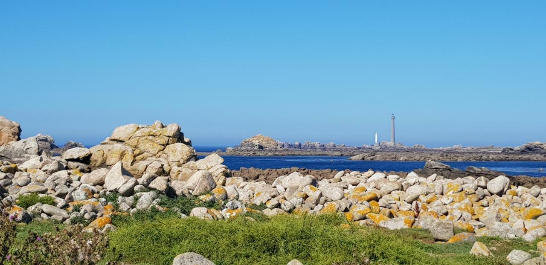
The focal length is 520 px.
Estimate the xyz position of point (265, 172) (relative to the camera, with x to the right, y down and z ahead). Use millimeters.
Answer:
(-482, 2436, 31641)

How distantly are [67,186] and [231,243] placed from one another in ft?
34.5

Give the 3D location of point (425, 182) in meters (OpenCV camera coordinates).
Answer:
(6.86, 2.26, 23.38)

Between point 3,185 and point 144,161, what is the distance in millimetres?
7000

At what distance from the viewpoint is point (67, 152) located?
79.7 ft

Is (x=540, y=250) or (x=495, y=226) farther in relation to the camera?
(x=495, y=226)

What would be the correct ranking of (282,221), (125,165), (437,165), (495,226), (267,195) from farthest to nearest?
(437,165) > (125,165) > (267,195) > (495,226) > (282,221)

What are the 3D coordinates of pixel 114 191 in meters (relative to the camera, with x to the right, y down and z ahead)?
(-5.66, 2.12, 18.44)

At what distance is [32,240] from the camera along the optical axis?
6.57 metres

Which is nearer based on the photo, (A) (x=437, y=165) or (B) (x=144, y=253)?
(B) (x=144, y=253)

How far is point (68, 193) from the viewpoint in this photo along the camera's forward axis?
17.1 meters

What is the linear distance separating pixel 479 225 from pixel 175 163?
46.2ft

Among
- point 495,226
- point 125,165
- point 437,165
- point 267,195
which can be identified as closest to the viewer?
point 495,226

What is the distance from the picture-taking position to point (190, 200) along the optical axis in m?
18.7

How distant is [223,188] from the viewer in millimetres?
20766

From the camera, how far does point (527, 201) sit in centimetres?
2006

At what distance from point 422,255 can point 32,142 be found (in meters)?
21.5

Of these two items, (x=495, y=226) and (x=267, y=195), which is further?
(x=267, y=195)

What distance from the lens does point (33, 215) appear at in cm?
1466

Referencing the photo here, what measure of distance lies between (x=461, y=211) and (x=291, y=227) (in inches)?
388

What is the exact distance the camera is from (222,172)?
24109mm

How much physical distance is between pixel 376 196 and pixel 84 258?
1582 centimetres

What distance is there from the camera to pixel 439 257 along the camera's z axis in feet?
37.3
